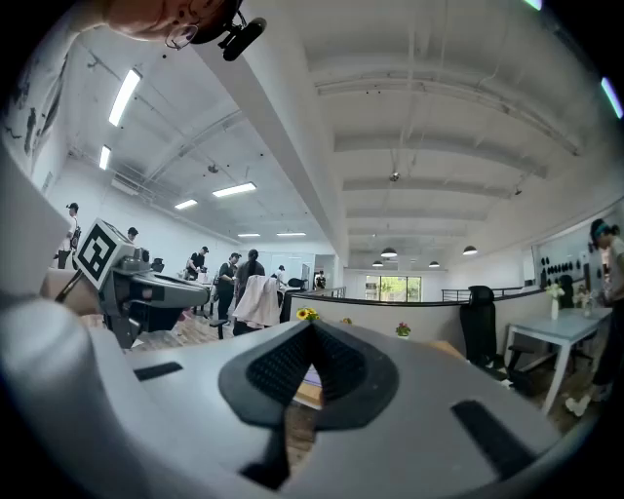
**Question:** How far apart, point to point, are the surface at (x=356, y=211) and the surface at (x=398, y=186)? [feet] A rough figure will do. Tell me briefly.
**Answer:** Best guess: 6 ft.

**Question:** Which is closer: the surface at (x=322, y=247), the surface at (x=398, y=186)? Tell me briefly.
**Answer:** The surface at (x=398, y=186), I think.

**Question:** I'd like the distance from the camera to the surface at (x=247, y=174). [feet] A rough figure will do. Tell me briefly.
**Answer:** 11 ft.

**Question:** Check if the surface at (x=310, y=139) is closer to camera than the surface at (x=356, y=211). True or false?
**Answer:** true

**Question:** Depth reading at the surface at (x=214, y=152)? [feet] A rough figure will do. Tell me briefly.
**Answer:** That's 8 ft.

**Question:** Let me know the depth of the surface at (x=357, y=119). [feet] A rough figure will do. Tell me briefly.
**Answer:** The surface at (x=357, y=119) sits about 6 ft away.

